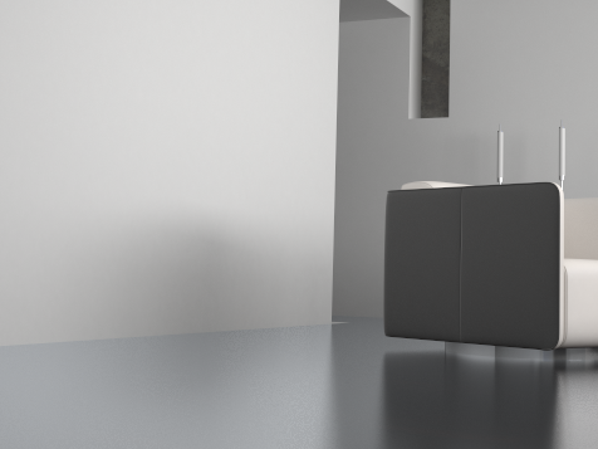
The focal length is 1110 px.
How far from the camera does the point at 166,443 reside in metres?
1.89

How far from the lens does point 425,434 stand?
210 centimetres

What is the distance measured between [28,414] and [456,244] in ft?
8.20

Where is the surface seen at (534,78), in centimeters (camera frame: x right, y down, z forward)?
(168, -104, 790)

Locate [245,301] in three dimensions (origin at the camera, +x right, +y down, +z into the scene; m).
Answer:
(-0.28, 0.40, 5.86)

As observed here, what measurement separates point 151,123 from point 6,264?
116cm

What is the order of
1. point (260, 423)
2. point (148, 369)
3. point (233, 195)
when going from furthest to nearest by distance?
point (233, 195) > point (148, 369) > point (260, 423)

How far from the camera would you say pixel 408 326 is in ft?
15.0

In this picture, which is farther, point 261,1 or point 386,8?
point 386,8

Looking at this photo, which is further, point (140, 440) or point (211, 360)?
point (211, 360)

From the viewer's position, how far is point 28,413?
2.22 metres

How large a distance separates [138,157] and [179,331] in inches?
34.5

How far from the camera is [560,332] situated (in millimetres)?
4026

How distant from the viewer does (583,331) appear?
411 cm

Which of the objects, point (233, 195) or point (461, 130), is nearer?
point (233, 195)

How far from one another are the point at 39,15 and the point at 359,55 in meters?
4.49

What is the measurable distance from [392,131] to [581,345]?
4.35 m

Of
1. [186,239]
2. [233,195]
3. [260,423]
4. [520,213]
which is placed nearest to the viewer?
[260,423]

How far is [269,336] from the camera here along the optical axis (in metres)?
5.28

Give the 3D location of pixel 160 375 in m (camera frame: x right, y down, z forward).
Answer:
(-0.39, 0.42, 3.11)

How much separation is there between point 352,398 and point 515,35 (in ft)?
18.9

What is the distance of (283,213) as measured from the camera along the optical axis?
6.27 metres

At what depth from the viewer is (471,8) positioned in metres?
8.11
